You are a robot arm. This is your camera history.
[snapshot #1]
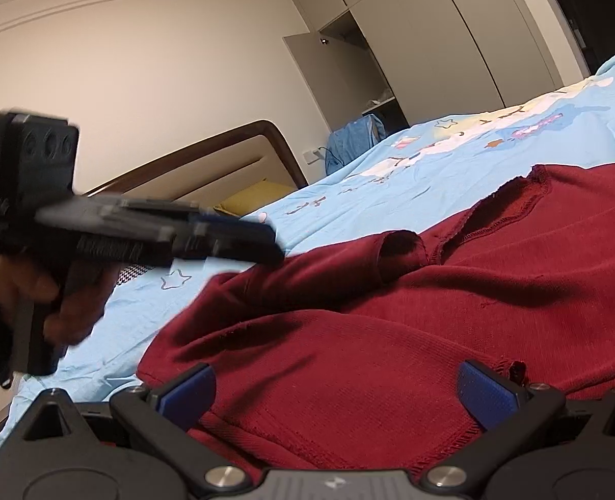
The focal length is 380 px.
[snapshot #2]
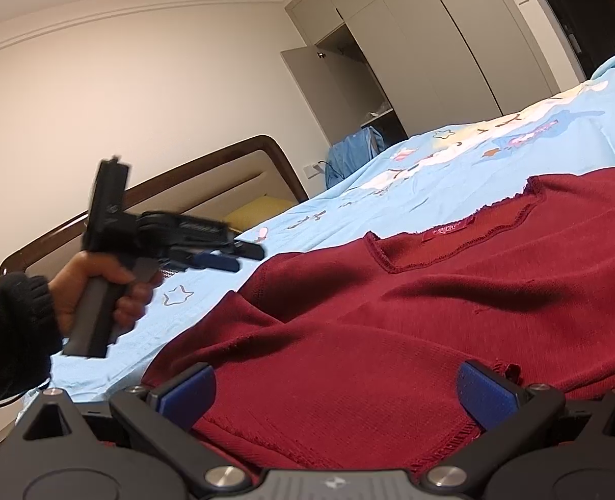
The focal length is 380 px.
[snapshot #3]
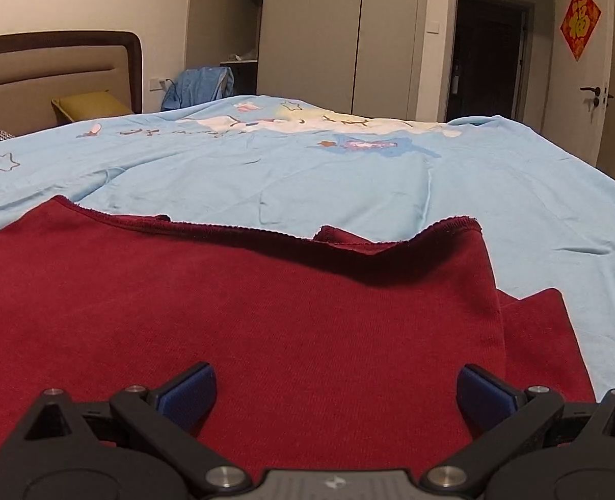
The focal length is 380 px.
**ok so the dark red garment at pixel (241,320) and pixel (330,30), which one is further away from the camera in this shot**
Pixel (330,30).

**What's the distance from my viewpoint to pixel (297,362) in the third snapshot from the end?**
0.6 ft.

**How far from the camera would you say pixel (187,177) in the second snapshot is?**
6.5 ft.

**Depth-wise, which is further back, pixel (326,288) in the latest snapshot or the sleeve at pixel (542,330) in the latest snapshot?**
Pixel (326,288) in the latest snapshot.

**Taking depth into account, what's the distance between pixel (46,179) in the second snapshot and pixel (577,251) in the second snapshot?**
7.4 ft.

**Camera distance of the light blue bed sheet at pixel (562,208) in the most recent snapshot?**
1.4 ft.

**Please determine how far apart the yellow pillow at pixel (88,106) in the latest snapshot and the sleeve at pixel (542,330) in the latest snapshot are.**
6.6 ft.

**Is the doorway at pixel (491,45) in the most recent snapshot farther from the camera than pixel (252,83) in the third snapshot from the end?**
Yep.

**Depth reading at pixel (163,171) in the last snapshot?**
1.8 ft.

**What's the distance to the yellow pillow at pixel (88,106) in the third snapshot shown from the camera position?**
5.1 ft.

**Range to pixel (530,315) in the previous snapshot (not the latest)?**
0.5 ft.

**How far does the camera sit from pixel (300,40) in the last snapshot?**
8.7 ft.

